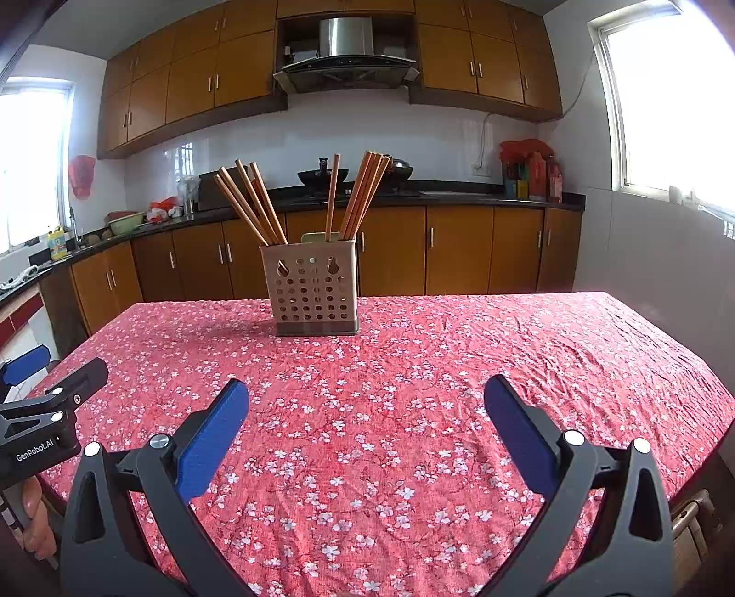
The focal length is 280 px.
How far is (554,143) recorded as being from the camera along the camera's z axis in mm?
1607

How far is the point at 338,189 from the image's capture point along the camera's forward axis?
1647 mm

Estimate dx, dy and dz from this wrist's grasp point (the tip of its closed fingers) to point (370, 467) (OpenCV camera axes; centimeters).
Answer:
(0.2, 10.6, 8.0)

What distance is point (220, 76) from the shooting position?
1211 millimetres

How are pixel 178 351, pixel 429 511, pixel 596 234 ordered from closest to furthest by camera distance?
pixel 429 511, pixel 178 351, pixel 596 234

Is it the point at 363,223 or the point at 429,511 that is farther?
the point at 363,223

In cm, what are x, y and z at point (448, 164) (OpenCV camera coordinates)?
(60.2, -99.0, 187.7)

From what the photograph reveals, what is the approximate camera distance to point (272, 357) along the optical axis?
0.367 m

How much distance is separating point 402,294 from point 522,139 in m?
1.666

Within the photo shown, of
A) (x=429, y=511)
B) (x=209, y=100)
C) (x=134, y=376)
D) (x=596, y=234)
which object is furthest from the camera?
(x=596, y=234)

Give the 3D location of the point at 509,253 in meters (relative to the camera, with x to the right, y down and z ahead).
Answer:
(0.874, -0.273, 1.567)

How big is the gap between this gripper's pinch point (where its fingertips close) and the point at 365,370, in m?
0.215

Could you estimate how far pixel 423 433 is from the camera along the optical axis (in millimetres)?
242

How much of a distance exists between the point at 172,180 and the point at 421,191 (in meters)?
1.971

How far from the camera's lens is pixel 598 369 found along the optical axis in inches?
11.24

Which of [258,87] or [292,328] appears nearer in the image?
[292,328]

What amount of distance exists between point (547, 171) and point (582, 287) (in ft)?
2.781

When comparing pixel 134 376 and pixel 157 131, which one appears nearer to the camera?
pixel 134 376

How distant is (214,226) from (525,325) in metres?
1.561

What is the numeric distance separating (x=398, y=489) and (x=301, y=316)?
0.928 feet

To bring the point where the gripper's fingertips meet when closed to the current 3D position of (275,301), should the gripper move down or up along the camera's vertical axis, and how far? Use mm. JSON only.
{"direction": "up", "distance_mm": 32}

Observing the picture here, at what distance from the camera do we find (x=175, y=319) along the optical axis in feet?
1.548

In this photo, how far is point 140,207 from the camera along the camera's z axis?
71.04 inches

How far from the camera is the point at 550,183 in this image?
1.521 m

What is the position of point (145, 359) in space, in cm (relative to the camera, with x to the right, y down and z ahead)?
(-35.0, 9.8, 34.1)

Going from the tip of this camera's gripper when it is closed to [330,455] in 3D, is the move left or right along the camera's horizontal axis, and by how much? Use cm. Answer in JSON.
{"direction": "left", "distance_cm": 3.3}

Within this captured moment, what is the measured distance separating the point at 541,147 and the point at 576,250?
823 millimetres
